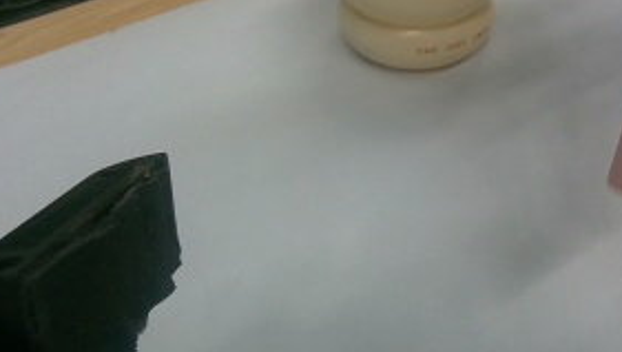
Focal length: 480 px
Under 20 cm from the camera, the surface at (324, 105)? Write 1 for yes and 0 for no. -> 0
